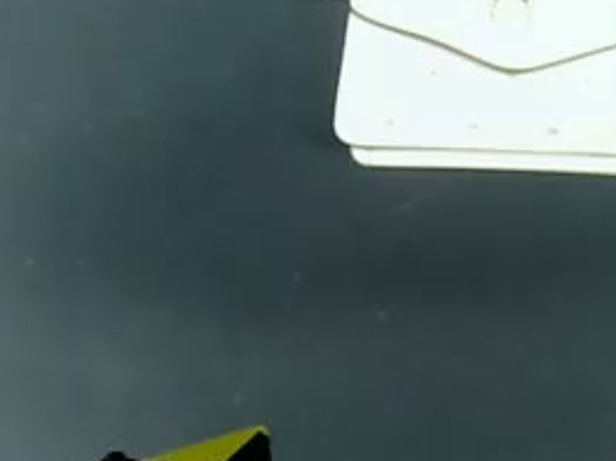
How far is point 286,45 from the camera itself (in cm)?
35.4

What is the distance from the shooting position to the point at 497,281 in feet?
1.006

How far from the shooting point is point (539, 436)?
0.293 meters

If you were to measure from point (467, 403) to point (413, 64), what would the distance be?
22.2 cm

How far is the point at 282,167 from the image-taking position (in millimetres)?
350

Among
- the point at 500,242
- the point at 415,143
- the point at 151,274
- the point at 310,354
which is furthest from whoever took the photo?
the point at 151,274

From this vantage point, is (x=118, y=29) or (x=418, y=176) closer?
(x=418, y=176)

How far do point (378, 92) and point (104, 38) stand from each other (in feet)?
0.935

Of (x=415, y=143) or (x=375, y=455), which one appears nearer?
(x=415, y=143)

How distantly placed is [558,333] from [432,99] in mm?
176

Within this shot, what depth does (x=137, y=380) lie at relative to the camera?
0.380 metres

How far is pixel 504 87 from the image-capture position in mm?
250

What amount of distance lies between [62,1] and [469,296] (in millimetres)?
474

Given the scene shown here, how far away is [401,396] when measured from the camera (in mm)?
321

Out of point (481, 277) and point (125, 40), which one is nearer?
point (481, 277)

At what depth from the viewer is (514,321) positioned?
30.2cm

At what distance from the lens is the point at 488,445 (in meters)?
0.303

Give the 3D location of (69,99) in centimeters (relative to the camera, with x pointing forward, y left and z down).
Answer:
(41.1, 22.7, -11.7)

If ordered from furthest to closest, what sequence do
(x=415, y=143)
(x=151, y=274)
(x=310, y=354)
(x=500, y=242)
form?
(x=151, y=274) > (x=310, y=354) > (x=500, y=242) > (x=415, y=143)

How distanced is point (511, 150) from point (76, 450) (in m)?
0.443

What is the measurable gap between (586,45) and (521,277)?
0.511 ft

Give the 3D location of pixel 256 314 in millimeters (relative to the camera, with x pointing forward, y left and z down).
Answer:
(352, 38, 59)

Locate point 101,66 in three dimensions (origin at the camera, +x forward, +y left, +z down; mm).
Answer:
(402, 192, -142)
